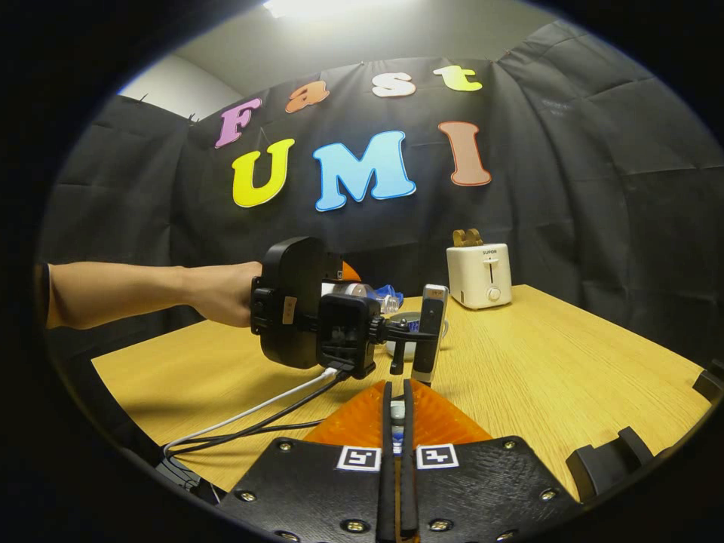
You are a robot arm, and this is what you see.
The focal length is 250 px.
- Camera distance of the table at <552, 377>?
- ~7.2 in
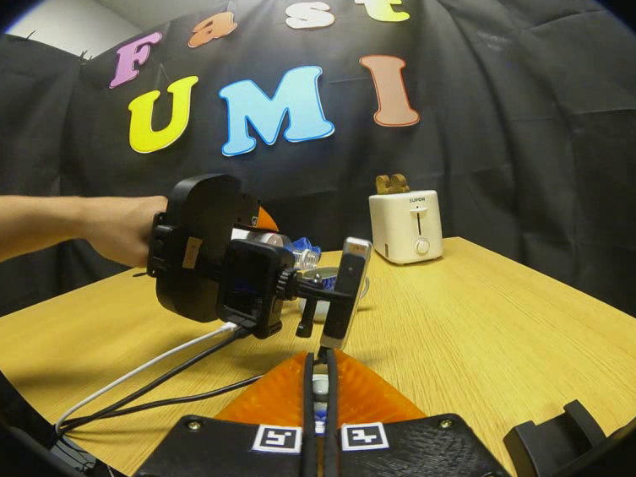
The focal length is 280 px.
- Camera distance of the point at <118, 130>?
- ~29.5 in
